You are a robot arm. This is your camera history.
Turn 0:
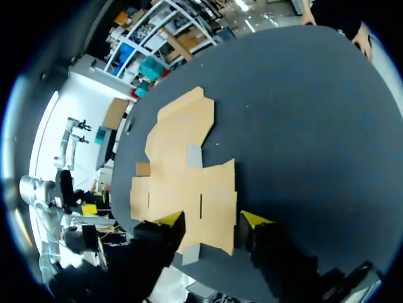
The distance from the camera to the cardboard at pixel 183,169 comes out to 27.6 centimetres.
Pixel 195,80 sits 34.2 centimetres from the camera.
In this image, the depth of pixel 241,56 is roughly 26.2 centimetres.
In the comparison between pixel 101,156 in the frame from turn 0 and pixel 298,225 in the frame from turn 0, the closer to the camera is pixel 298,225 in the frame from turn 0.
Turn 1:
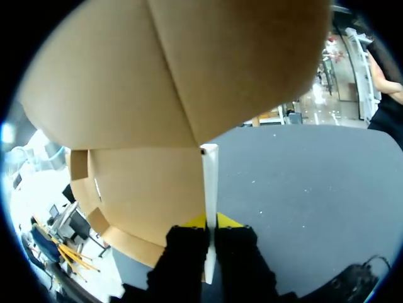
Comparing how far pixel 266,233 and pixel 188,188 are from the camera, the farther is pixel 266,233.
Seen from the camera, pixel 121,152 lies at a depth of 12.7 centimetres.
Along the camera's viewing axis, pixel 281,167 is 26.7 centimetres out.
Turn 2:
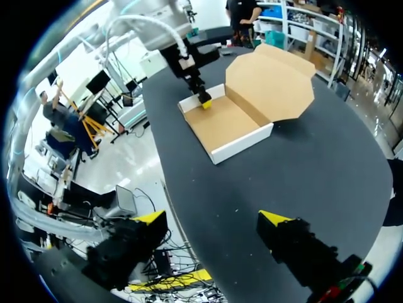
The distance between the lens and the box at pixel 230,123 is 30.8 centimetres.
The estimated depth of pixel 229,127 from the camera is 30.3 centimetres.
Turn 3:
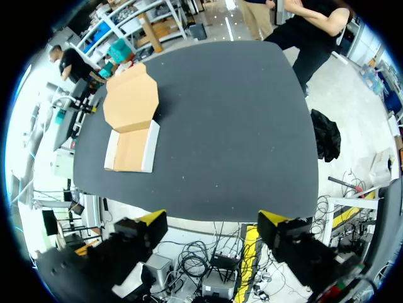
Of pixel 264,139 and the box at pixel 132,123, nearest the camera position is pixel 264,139.
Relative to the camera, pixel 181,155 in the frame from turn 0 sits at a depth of 28.9 centimetres.
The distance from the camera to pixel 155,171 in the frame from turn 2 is 121.9 centimetres.
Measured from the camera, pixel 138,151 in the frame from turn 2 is 140.9 centimetres away.
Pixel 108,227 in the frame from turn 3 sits 123.5 centimetres from the camera.
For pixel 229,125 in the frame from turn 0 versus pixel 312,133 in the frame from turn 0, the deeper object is pixel 229,125 in the frame from turn 0.
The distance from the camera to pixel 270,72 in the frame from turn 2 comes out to 23.5 centimetres.
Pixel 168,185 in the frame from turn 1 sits 12.3 centimetres from the camera.
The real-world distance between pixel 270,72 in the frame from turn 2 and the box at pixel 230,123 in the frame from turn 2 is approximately 16.7 centimetres.
